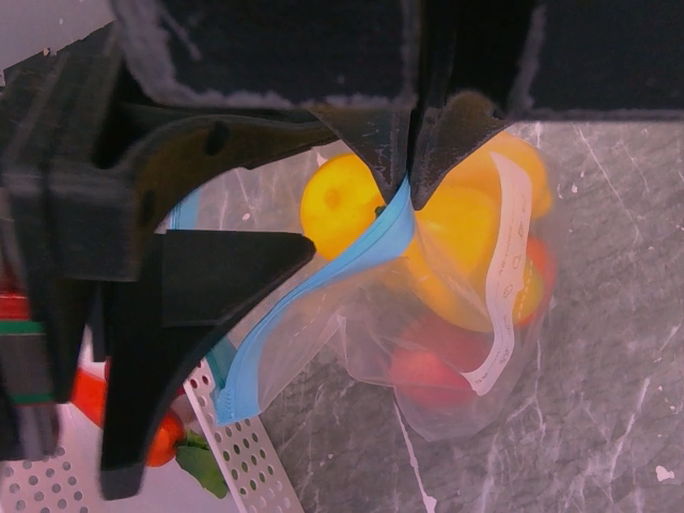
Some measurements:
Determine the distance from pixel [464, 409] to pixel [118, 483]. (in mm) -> 289
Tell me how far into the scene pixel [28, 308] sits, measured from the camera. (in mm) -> 90
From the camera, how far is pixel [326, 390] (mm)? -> 405
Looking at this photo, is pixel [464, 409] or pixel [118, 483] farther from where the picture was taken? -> pixel [464, 409]
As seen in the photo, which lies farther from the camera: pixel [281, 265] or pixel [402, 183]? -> pixel [281, 265]
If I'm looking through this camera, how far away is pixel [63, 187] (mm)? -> 77
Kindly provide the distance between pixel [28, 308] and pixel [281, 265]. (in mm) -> 112
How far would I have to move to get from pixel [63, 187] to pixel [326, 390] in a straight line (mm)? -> 353
